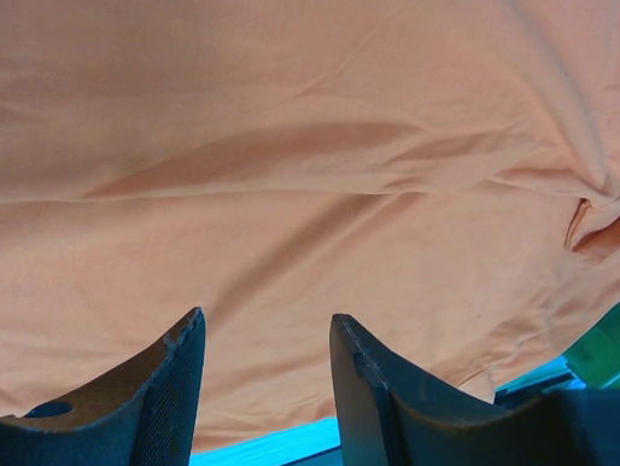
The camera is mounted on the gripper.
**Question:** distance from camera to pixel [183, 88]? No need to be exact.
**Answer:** The camera is 15 centimetres from pixel [183, 88].

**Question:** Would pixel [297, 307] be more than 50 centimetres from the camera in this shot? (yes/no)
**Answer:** no

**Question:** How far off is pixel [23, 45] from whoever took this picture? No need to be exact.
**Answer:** I'd estimate 12 centimetres.

